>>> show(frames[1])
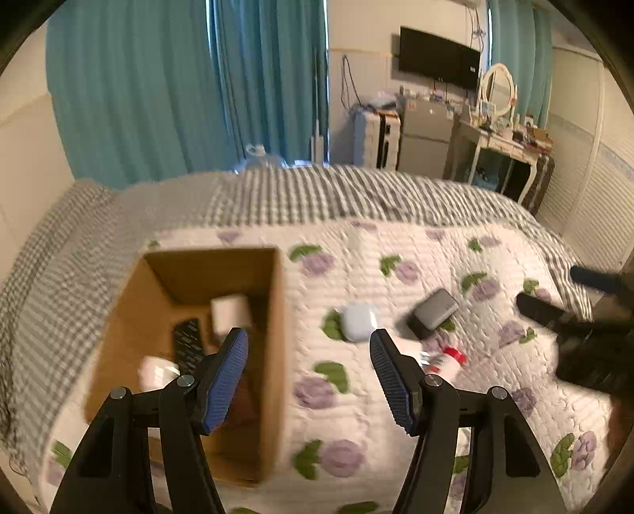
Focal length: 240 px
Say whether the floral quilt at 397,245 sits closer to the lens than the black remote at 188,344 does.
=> No.
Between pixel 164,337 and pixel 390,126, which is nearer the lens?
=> Pixel 164,337.
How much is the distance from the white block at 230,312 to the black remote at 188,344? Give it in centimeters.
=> 7.0 cm.
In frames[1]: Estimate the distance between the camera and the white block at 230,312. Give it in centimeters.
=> 28.7 cm.
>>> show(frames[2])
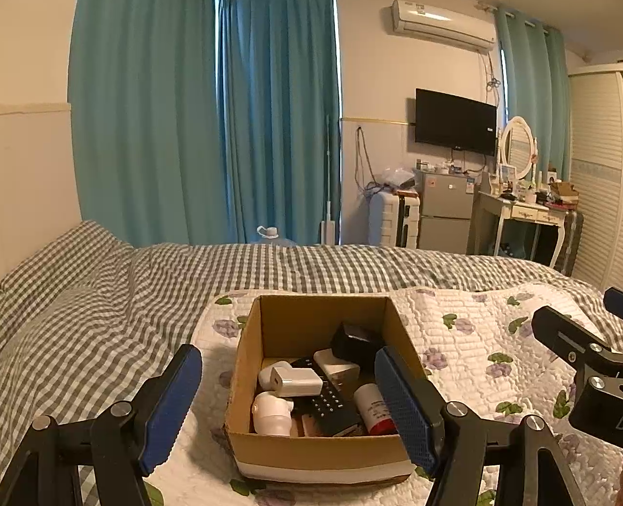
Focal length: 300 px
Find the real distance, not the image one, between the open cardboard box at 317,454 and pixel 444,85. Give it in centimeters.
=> 251.3 cm.
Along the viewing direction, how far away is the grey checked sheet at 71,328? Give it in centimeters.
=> 32.2 cm.
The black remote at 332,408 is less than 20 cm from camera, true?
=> No.
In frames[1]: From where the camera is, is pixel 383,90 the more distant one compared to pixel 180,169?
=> Yes.
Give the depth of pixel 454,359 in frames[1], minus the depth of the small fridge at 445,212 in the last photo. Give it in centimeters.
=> -165.1 cm.
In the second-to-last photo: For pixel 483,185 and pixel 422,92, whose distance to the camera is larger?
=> Pixel 483,185.
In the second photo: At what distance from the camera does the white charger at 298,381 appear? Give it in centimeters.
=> 31.0 cm.
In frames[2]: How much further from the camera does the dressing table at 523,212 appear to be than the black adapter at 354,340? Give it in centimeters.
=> 137.9 cm.
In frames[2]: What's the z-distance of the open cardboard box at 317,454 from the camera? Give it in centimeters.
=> 19.7 cm.
